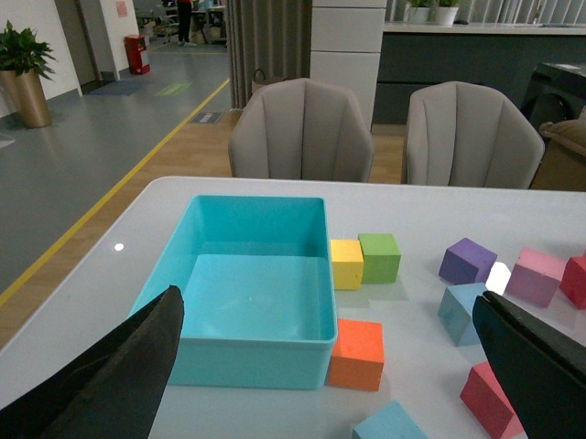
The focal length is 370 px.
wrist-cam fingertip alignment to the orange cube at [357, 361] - 2.6 inches right; 10.7 inches down
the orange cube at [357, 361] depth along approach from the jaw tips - 8.0 inches
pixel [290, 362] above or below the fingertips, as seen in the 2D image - below
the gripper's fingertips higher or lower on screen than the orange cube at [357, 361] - higher
